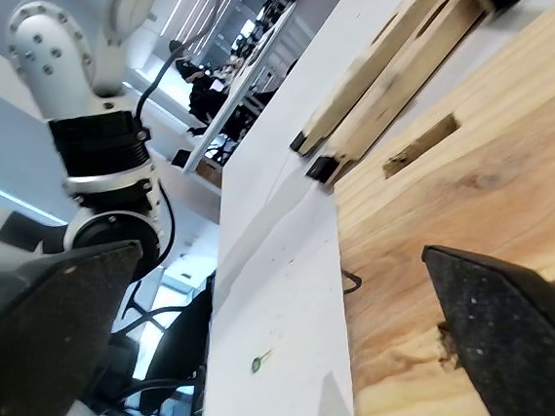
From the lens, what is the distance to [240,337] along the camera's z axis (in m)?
0.297

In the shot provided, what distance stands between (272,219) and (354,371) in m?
0.261

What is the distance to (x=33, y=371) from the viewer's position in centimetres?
6.1

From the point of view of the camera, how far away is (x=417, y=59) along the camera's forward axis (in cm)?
28.3

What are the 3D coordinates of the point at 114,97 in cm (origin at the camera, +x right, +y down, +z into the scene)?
(-14.4, -9.7, 27.6)

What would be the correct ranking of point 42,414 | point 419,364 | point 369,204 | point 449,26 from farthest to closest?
1. point 449,26
2. point 369,204
3. point 419,364
4. point 42,414

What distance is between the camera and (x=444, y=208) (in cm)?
15.8

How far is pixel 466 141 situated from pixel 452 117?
0.033 m

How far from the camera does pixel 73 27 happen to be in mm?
253

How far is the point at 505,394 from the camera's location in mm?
66

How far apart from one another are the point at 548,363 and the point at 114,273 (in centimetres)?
11.0

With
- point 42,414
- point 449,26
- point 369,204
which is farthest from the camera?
point 449,26

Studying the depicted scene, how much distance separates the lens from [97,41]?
25.7 cm

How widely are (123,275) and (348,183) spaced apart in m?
0.187

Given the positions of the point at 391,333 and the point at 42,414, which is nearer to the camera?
the point at 42,414

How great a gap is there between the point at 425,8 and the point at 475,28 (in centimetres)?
6.9

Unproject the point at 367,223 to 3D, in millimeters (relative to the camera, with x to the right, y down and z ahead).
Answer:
(61, 11, 200)

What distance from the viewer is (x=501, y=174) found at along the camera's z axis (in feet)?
0.469

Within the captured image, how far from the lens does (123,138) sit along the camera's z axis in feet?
0.896

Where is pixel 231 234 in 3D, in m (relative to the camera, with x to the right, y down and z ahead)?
(-0.077, 0.045, 0.497)

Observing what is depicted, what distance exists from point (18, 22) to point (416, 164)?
0.321 metres

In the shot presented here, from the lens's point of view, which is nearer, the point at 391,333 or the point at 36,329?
the point at 36,329
